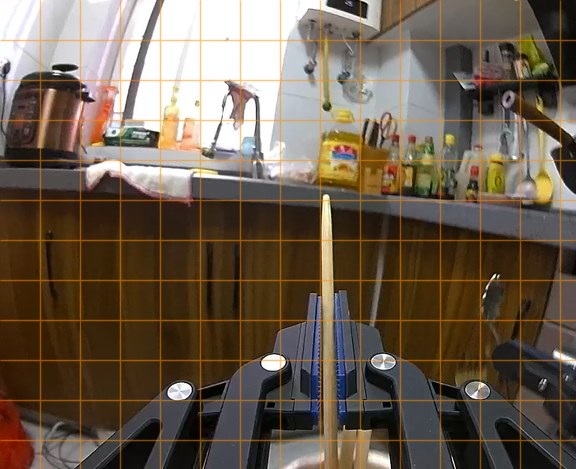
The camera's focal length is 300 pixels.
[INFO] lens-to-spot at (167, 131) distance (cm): 110.8
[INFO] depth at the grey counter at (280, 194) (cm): 65.4
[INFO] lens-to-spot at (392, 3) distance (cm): 98.6
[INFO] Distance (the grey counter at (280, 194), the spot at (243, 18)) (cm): 107.9
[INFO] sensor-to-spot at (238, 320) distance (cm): 70.1
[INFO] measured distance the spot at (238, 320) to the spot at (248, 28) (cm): 124.2
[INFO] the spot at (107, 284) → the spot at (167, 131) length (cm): 72.9
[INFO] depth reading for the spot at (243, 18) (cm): 116.7
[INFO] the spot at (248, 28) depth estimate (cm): 117.5
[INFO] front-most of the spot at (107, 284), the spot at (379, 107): spot at (107, 284)
